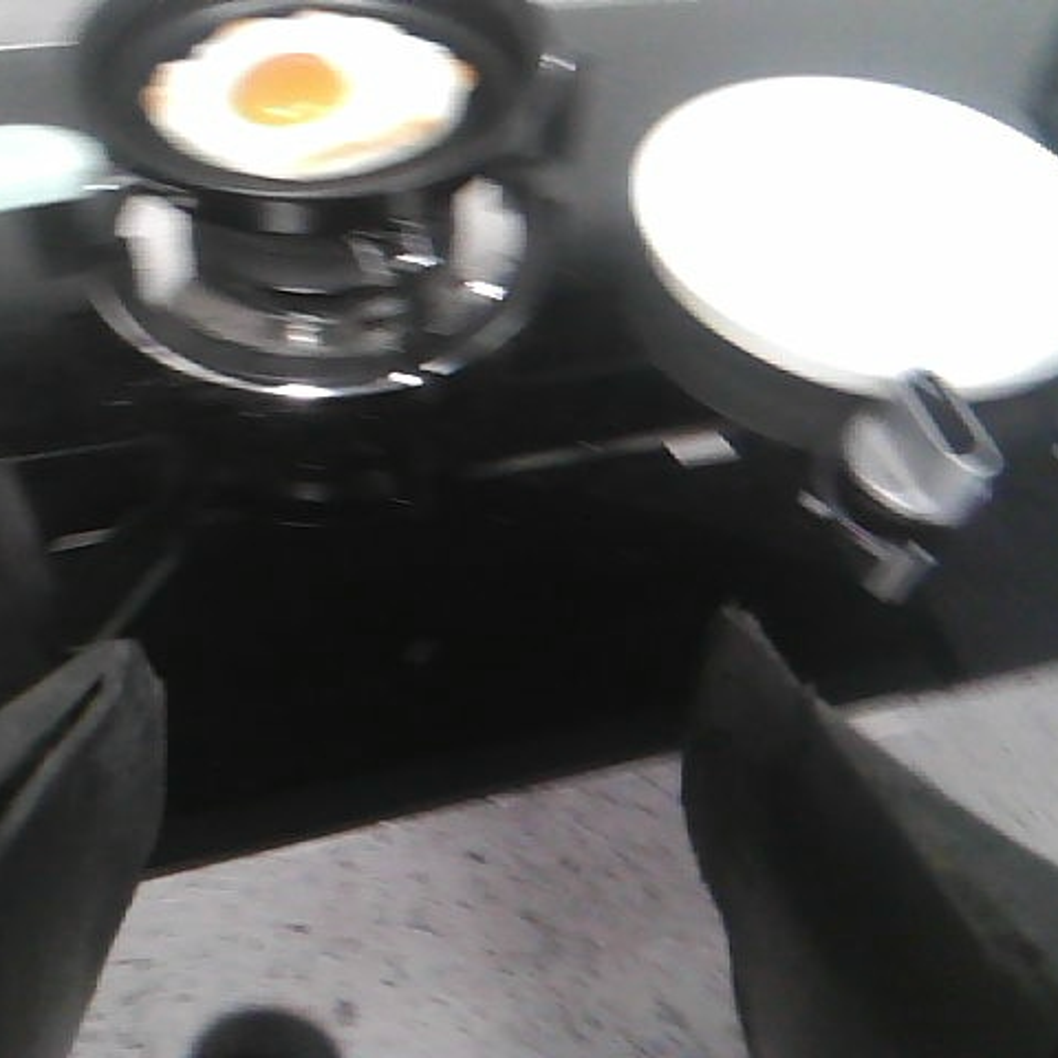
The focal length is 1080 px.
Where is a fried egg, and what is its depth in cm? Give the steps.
Position in the image: (309, 93)
Edge pixels: (144, 95), (468, 95)
Size in the image = 468 − 144 = 324 px
Physical size ≈ 11.1 cm
Depth = focal length × physical size / size in the image = 1080 × 11.1 / 324 = 37.0 cm
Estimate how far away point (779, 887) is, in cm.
9.5
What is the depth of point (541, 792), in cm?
29.4
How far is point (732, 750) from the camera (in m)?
0.11
